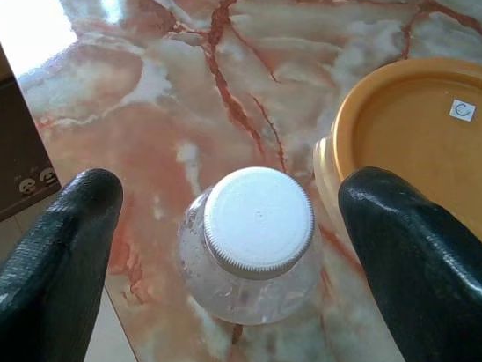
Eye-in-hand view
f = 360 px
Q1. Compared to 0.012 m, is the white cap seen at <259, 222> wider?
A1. Yes.

